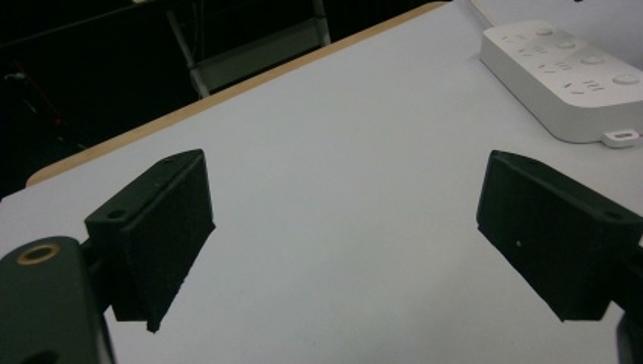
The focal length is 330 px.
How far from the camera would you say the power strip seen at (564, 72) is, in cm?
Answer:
Around 27.8 cm.
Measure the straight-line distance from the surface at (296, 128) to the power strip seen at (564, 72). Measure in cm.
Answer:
Around 25.4 cm.
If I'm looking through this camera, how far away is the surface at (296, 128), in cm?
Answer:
Around 36.8 cm.
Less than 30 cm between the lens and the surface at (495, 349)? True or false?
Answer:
True.
